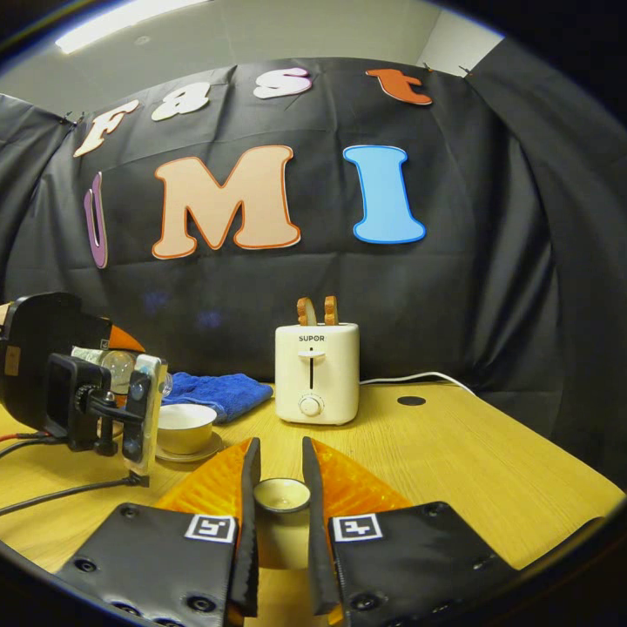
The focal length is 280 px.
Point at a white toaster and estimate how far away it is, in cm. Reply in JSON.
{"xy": [316, 347], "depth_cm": 39.6}
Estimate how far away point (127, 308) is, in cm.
72.0
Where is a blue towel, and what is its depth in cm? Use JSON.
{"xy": [227, 393], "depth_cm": 46.2}
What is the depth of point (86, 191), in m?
0.712
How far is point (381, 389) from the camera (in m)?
0.588
